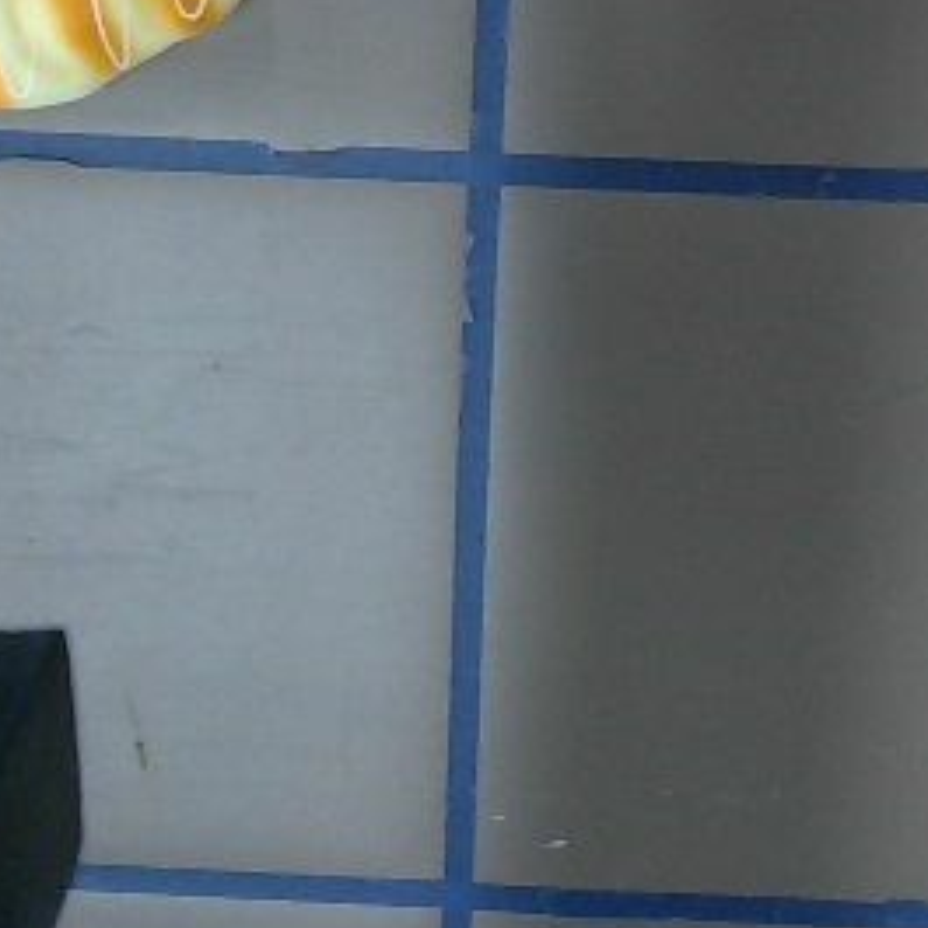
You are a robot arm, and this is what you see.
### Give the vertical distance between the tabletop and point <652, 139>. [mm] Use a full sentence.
Measured up from the tabletop, point <652, 139> is at 0 mm.

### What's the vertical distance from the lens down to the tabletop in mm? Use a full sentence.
The camera is 475 mm above the tabletop.

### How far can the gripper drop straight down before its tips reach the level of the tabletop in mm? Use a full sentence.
The tool tip's height over the tabletop is 327 mm.

